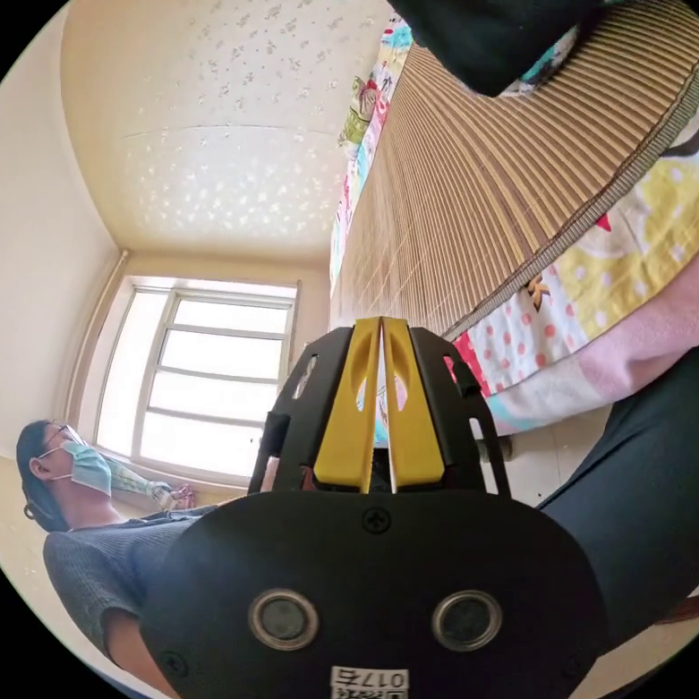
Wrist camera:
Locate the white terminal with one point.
White terminal not found.
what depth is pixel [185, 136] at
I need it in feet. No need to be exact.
4 ft.
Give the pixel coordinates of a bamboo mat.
[483, 184]
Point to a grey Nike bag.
Grey Nike bag not visible.
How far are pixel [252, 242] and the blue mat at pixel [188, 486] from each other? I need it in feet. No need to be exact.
Not in view.
